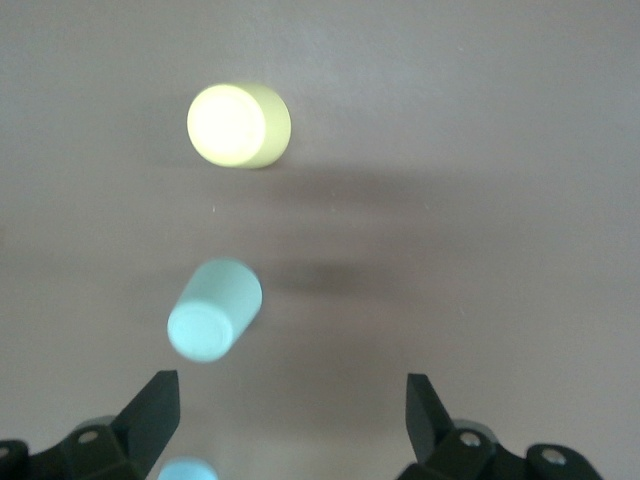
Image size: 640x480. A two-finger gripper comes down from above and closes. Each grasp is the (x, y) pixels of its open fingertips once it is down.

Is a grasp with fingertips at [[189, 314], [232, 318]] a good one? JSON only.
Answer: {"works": false, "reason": "too_narrow"}

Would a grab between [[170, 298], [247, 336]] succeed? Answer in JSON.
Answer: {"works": true}

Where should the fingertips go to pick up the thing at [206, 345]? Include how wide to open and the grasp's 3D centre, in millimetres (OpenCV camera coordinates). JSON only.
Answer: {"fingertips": [[172, 286], [251, 335]], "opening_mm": 82, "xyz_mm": [-98, 62, 343]}

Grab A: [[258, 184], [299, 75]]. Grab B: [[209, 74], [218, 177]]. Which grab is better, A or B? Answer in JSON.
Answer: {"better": "B", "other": "slips"}

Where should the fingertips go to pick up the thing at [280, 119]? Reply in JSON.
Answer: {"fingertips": [[238, 73], [244, 177]]}

